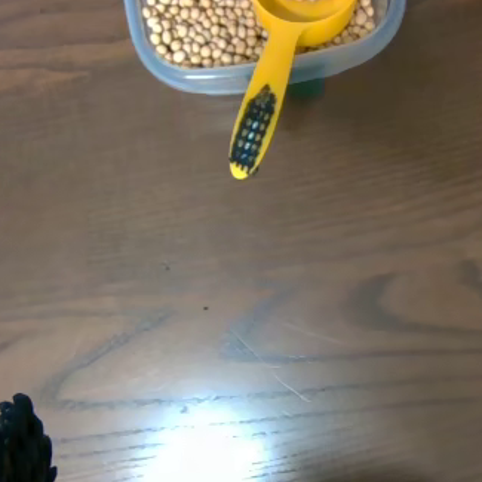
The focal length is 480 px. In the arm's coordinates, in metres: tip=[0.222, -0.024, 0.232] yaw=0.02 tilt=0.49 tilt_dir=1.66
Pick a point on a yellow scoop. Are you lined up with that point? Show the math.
Yellow scoop: pixel (301, 22)
Spot straight below the gripper: (288, 335)
Error right in the picture ≈ 0.008 m
Error up in the picture ≈ 0.180 m
Picture right, in the arm's axes = (cos(yaw), sin(yaw)) = (cos(0.02), sin(0.02)) = (1.000, 0.020)
Picture up, in the arm's axes = (-sin(yaw), cos(yaw)) = (-0.020, 1.000)
Move = error right * picture right + error up * picture up = 0.008 * (1.000, 0.020) + 0.180 * (-0.020, 1.000) = (0.004, 0.180) m
New position = tip + move = (0.222, -0.024) + (0.004, 0.180) = (0.226, 0.156) m
Length of the move = sqrt(0.004^2 + 0.180^2) = 0.180 m
Lined up (within 0.02 m)? 0.180 >= 0.02, so no
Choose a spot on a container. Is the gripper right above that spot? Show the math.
Container: pixel (220, 80)
Spot straight below the gripper: (288, 335)
Error right in the picture ≈ -0.038 m
Error up in the picture ≈ 0.149 m
Picture right, in the arm's axes = (cos(yaw), sin(yaw)) = (cos(0.02), sin(0.02)) = (1.000, 0.020)
Picture up, in the arm's axes = (-sin(yaw), cos(yaw)) = (-0.020, 1.000)
Move = error right * picture right + error up * picture up = -0.038 * (1.000, 0.020) + 0.149 * (-0.020, 1.000) = (-0.041, 0.148) m
New position = tip + move = (0.222, -0.024) + (-0.041, 0.148) = (0.181, 0.124) m
Length of the move = sqrt((-0.041)^2 + 0.148^2) = 0.154 m
Lined up (within 0.02 m)? 0.154 >= 0.02, so no
